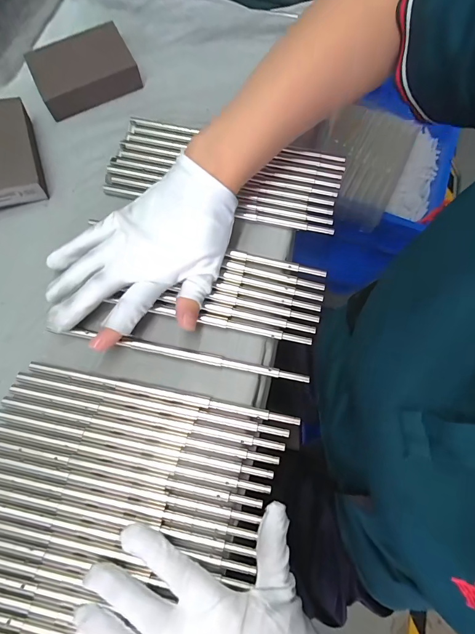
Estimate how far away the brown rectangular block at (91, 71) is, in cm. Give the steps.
Edge pixels: (37, 89), (130, 52)
Real size ≈ 10.1 cm
Apparent size = √((130 - 37)² + (89 - 52)²) = 100 px
Focal length ≈ 340 px
Distance = focal length · real size / apparent size = 340 · 10.1 / 100 = 34.3 cm
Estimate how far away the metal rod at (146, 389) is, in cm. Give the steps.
Edge pixels: (30, 365), (300, 423)
Real size ≈ 21.1 cm
Apparent size = √((300 - 30)² + (423 - 365)²) = 276 px
Distance = focal length · real size / apparent size = 340 · 21.1 / 276 = 26.0 cm
